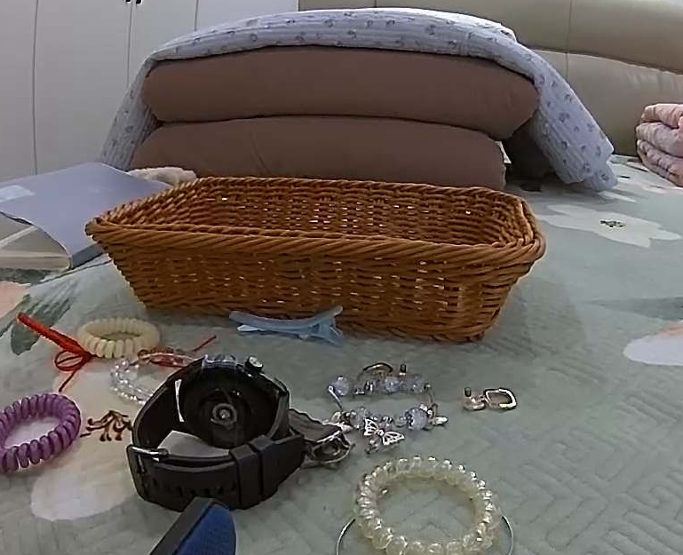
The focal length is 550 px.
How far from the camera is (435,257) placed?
271 mm

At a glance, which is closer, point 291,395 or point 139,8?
point 291,395

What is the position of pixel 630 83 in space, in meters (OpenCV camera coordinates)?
(0.941, -0.703, 1.600)

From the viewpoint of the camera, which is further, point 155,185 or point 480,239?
point 155,185

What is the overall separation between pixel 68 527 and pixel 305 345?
0.559 feet

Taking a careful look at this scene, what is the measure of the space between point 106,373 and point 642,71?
1.91 m

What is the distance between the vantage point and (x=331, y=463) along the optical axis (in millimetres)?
208

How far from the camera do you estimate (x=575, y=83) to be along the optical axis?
1.65 m

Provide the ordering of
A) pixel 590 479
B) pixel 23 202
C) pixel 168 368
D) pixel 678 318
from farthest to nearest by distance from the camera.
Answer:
pixel 23 202 → pixel 678 318 → pixel 168 368 → pixel 590 479

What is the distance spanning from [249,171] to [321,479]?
699 millimetres

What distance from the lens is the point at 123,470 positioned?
208 mm

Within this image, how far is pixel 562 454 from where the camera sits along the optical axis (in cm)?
20.7

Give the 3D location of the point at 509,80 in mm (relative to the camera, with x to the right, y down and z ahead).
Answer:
(241, -308, 770)

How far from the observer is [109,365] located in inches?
11.57

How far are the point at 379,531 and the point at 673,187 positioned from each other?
4.157 feet

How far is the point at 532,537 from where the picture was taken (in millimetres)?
163

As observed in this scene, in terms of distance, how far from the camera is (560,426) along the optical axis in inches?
8.94
